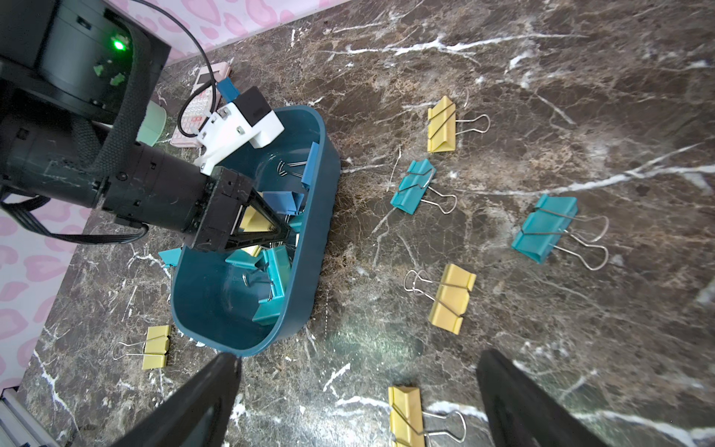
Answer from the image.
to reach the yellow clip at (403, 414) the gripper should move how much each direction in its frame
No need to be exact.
Right by 2 inches, down by 5 inches, forward by 2 inches
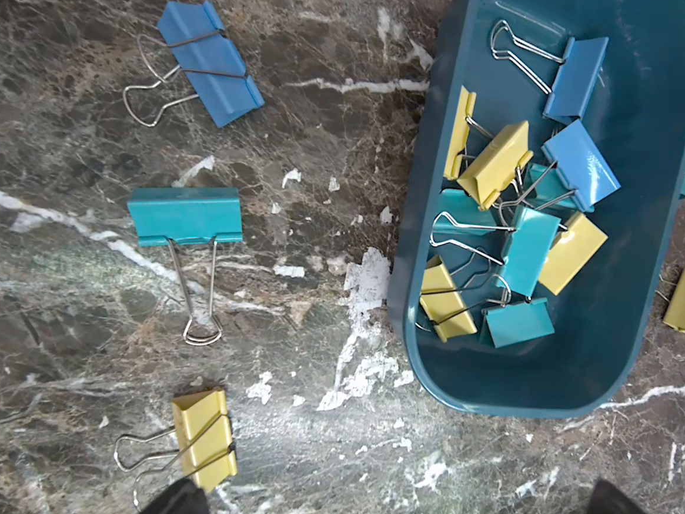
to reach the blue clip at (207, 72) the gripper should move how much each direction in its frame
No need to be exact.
Left by 3 inches, up by 3 inches, forward by 6 inches
